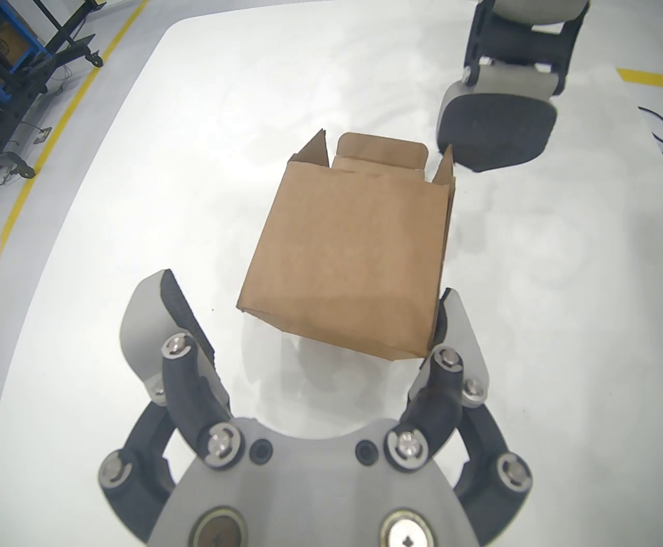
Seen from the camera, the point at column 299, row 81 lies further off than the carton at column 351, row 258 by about sixteen centimetres.
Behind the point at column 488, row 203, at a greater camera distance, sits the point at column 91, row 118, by one hundred sixteen centimetres.
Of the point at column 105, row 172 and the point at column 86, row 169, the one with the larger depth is the point at column 86, row 169.
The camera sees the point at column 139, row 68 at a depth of one hundred forty-four centimetres.
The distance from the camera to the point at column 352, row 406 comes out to sixteen centimetres.
